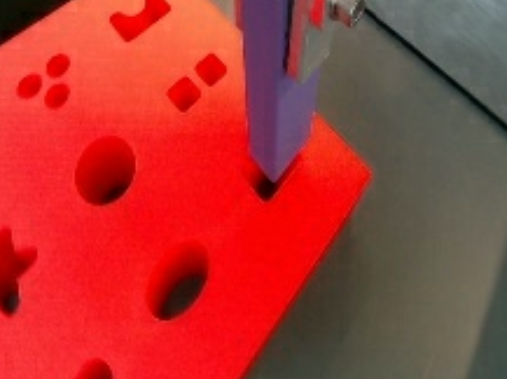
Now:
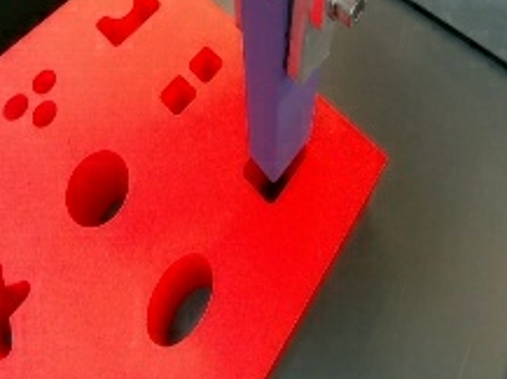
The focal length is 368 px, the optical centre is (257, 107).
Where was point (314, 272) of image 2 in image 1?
[301, 268]
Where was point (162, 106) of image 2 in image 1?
[169, 102]
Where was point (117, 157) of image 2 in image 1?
[125, 144]
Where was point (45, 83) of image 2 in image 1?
[59, 67]
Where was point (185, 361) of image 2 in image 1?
[181, 335]
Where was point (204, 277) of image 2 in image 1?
[200, 263]
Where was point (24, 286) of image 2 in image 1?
[32, 252]
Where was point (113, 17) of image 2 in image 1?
[125, 14]
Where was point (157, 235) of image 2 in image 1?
[159, 219]
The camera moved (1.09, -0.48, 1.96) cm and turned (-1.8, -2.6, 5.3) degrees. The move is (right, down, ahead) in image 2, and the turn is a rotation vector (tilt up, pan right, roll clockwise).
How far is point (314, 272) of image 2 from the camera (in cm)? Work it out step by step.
Match in image 1: (301, 268)
Lens distortion: small, but non-square pixels can throw off triangulation
Estimated depth ≈ 18.6 cm
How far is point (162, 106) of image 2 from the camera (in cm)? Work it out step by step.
Match in image 1: (169, 102)
Lens distortion: small
Without the rotation = (169, 102) rotated by (1.8, 2.6, -5.3) degrees = (186, 98)
Shift in x = 186 − 162 = 24 px
Pixels from centre = 186 − 257 = -71 px
Depth = (focal length × move right − pixels from centre × move ahead) / shift = (368 × 1.09 − (-71) × 1.96) / 24 = (401.12 − (-139.16)) / 24 = 540.28 / 24 = 22.5 cm
